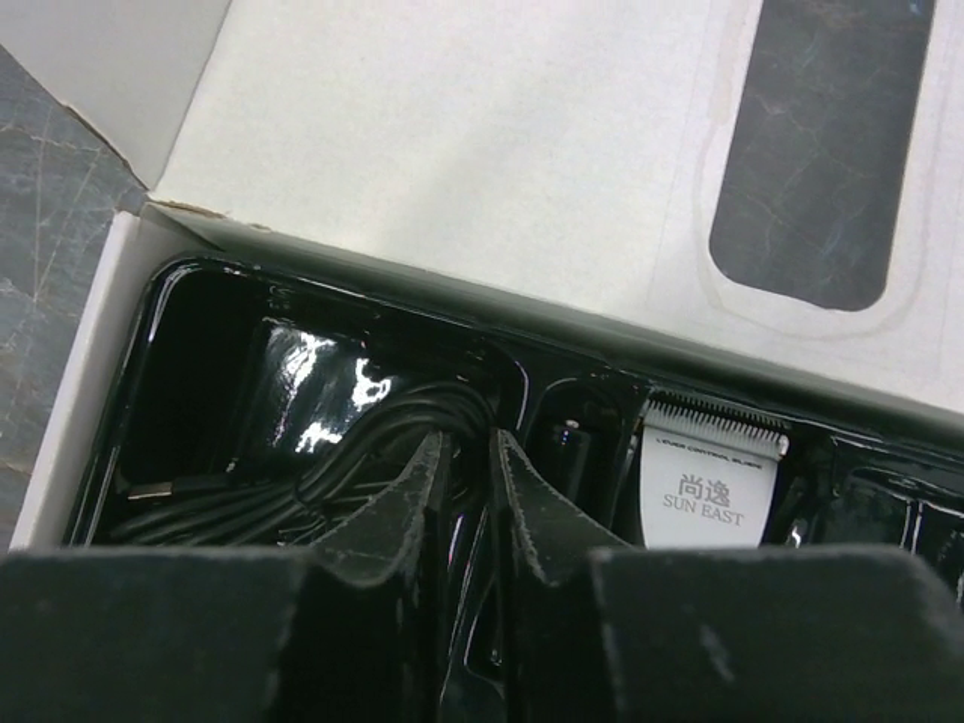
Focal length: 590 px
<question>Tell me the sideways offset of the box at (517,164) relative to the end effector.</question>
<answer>right by 12 millimetres</answer>
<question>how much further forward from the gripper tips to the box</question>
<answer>approx. 54 millimetres</answer>
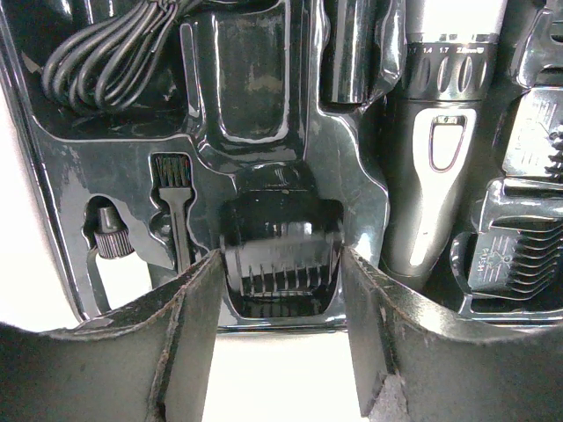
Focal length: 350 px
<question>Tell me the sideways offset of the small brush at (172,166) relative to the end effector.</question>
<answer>left by 44 millimetres</answer>
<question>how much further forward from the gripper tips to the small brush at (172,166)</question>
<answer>approx. 21 millimetres</answer>
